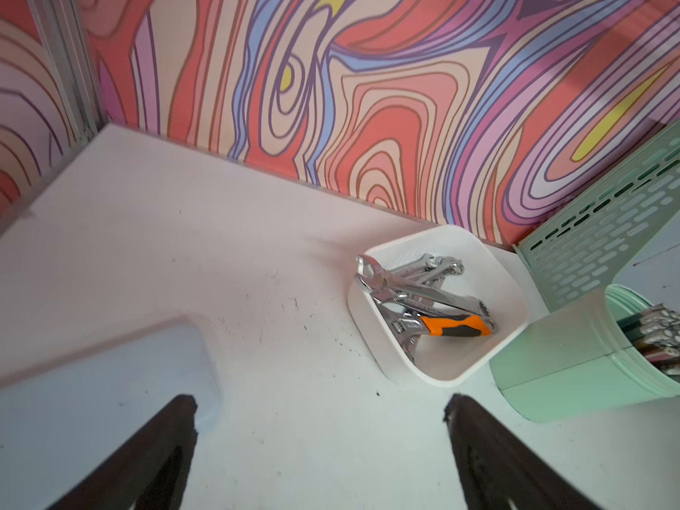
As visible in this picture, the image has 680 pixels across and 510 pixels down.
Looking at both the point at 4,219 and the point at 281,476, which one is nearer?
the point at 281,476

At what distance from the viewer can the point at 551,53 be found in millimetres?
392

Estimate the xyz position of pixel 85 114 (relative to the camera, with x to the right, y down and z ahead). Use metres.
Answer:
(-0.381, -0.198, 0.396)

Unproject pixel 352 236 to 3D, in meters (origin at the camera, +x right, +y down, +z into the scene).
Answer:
(0.017, -0.027, 0.449)

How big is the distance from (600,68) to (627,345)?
348 mm

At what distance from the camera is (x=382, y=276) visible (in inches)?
14.43

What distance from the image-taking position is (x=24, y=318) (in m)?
0.23

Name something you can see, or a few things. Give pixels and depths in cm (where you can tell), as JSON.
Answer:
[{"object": "storage box", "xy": [442, 369]}, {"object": "mint-green pencil cup", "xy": [566, 353], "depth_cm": 32.5}, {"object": "chrome wrenches", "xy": [411, 283], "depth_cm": 40.8}, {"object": "translucent lidded case", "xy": [58, 397], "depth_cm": 19.7}, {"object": "orange-handled adjustable wrench", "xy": [453, 326], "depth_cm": 38.7}]

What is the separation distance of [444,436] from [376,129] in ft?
1.32

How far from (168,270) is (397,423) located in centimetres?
29.8

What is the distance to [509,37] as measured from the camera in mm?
378

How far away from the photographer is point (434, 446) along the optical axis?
315mm

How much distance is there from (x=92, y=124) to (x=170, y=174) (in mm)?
167

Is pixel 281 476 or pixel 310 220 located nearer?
pixel 281 476

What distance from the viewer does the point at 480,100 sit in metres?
0.43

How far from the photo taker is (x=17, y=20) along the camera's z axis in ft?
0.91

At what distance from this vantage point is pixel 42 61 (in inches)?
12.47

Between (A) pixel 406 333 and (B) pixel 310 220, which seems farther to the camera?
(B) pixel 310 220
